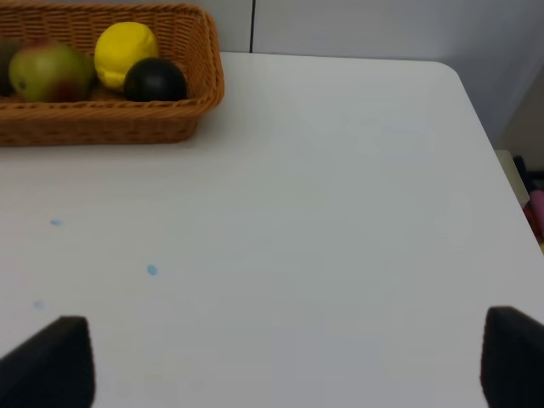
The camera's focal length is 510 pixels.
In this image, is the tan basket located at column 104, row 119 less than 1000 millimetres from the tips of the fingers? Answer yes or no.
Yes
